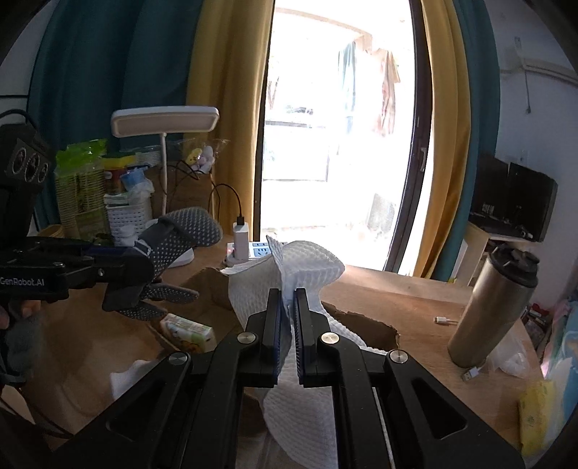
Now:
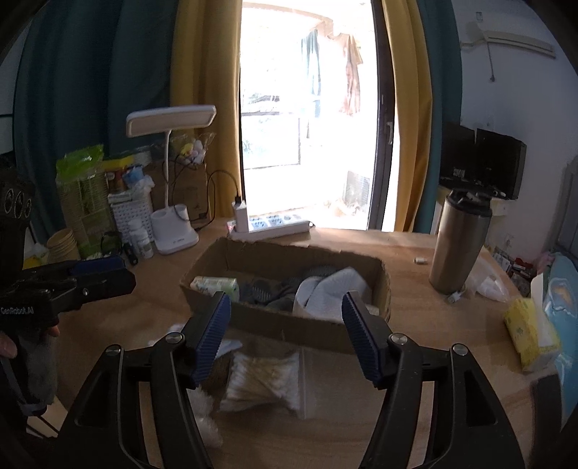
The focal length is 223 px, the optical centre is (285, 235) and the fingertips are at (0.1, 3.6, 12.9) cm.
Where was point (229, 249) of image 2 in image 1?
[217, 283]
